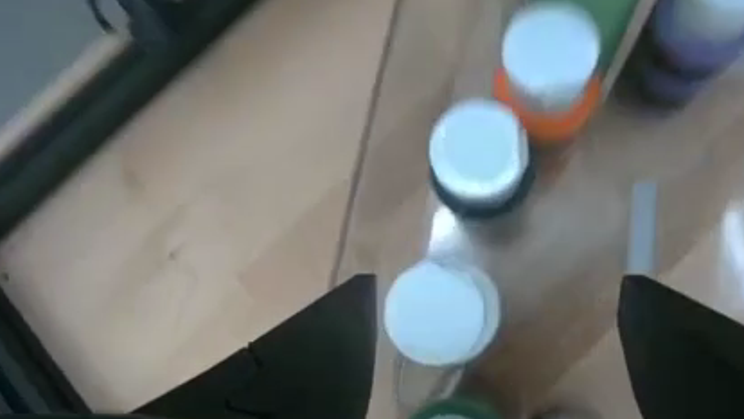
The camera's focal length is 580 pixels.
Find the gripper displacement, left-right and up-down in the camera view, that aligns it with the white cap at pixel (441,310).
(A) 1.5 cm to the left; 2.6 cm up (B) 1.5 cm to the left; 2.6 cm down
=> B
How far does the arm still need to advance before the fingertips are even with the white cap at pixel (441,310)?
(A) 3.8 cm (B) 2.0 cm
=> A
